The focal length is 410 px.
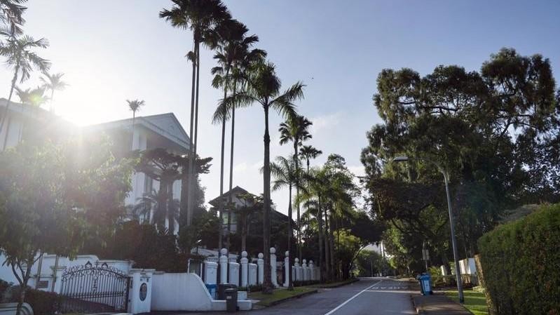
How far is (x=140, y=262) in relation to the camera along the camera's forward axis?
2109cm

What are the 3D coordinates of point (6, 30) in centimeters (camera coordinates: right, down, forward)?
(-1301, -604, 1938)

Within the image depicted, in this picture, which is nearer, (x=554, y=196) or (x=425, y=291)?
(x=425, y=291)

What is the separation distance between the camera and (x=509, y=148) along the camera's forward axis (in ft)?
106

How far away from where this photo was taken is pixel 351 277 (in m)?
77.7

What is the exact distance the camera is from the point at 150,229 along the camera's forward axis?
22.0 m

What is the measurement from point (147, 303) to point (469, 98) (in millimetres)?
25709

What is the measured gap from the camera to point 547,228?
7559mm

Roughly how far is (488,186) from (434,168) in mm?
4206

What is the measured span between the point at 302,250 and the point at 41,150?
50934 mm

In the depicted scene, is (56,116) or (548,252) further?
(56,116)

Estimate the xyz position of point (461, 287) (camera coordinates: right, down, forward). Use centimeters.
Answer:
(861, 618, 1931)

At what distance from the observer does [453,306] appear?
54.8 ft

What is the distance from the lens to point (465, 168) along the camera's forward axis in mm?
32156

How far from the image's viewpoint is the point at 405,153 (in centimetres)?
3092

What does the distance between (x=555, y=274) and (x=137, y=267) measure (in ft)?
61.2

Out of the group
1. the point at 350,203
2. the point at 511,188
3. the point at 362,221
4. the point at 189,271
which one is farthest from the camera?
the point at 362,221

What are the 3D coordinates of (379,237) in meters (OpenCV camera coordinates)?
(18.35, 14.73, 75.06)

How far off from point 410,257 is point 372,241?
10.8m

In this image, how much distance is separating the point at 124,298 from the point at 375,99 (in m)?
25.0

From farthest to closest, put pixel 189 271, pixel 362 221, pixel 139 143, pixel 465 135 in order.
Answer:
pixel 362 221
pixel 139 143
pixel 465 135
pixel 189 271

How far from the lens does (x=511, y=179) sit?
3228cm

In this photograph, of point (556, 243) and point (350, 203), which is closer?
point (556, 243)
